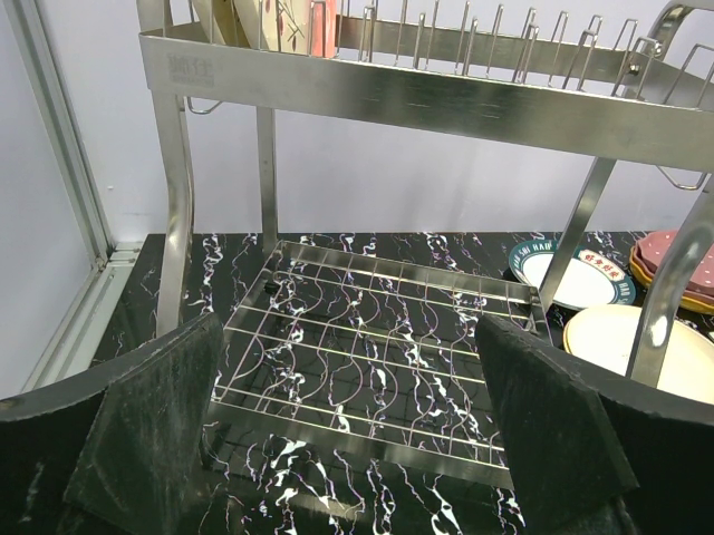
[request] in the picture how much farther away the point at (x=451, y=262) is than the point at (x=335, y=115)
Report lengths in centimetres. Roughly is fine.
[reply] 51 cm
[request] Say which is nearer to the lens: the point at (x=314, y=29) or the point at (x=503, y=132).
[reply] The point at (x=503, y=132)
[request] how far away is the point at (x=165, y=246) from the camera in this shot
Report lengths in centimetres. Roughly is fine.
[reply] 36 cm
